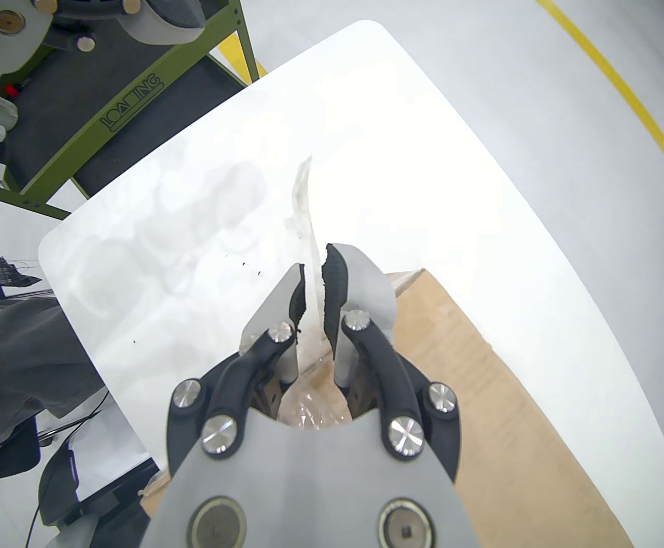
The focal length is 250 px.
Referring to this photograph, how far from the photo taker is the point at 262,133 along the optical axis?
12.64 inches

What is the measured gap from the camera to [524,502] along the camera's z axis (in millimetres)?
132

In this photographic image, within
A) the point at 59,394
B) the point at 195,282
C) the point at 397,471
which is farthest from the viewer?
the point at 59,394

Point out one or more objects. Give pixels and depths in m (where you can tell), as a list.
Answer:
- rack (130, 104): 0.483 m
- clear strip (306, 208)

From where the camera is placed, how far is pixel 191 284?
30.4 centimetres

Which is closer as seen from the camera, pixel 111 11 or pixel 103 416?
pixel 111 11

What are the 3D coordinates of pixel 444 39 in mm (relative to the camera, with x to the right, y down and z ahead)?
(554, -989, 1007)

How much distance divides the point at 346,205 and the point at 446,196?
134mm

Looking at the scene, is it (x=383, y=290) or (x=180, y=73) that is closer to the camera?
(x=383, y=290)

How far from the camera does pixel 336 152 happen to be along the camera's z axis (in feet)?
1.05

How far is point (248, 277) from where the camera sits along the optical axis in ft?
1.00

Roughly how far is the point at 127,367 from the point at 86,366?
169 mm

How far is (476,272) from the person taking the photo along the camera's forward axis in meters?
0.31

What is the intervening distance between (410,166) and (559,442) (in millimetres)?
304

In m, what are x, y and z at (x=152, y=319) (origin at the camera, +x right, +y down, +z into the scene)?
(-0.208, 0.070, 0.302)

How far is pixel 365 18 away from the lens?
102.4cm

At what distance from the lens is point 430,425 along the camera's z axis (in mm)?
63

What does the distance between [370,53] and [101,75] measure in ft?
1.99
